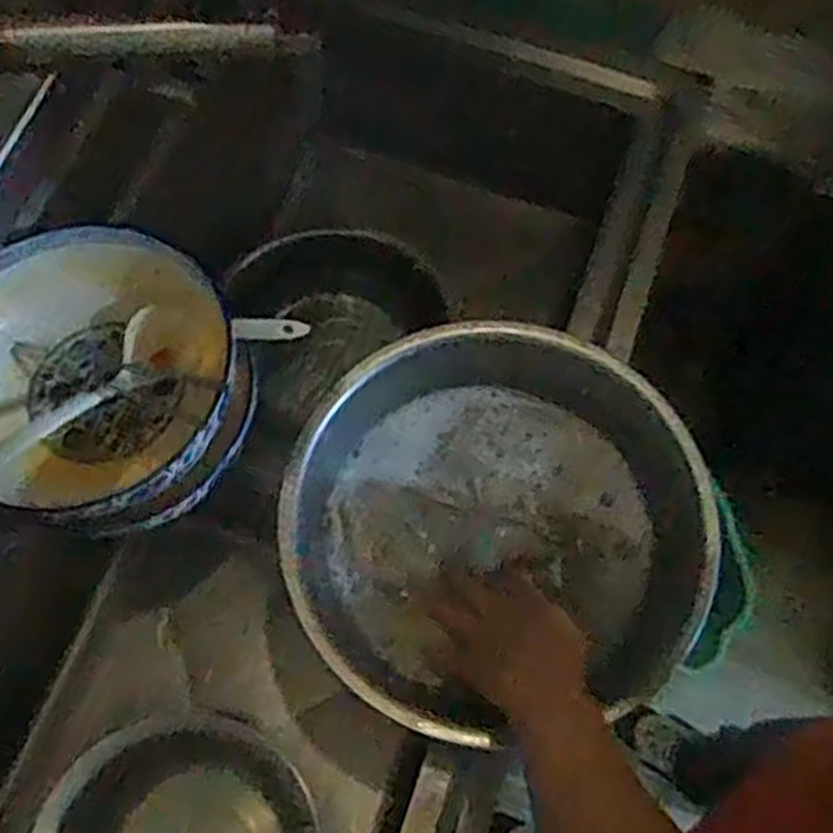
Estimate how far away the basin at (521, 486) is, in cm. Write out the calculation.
Edge pixels: (277, 532), (722, 532)
Actual size: about 36.8 cm
Size in the image = 722 - 277 = 445 px
Focal length: about 890 px
Distance from the camera = focal length * actual size / size in the image = 890 * 36.8 / 445 = 73.6 cm
